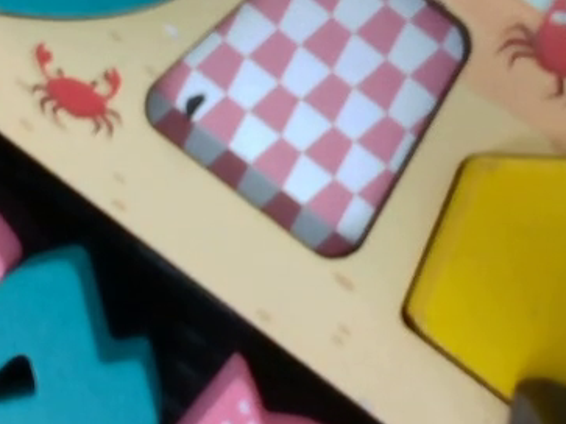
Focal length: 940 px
Distance of the point at (530,19) from the lens? Reply in plain English.

Somewhere near 12.4cm.

What's the z-distance of the point at (560,190) from the camera? Reply in plain English.

12.3cm from the camera.

Say the depth of the point at (309,254). Reply in plain English.

The point at (309,254) sits about 12.8cm away.

the depth at the point at (348,323)? Reply in plain English.

About 12.9cm.

Is distance camera to the point at (456,409) smaller than 9cm? Answer yes or no.

No.

Compute the depth of the point at (99,35) in camera coordinates. Reply in plain English.

Estimated at 12.1cm.

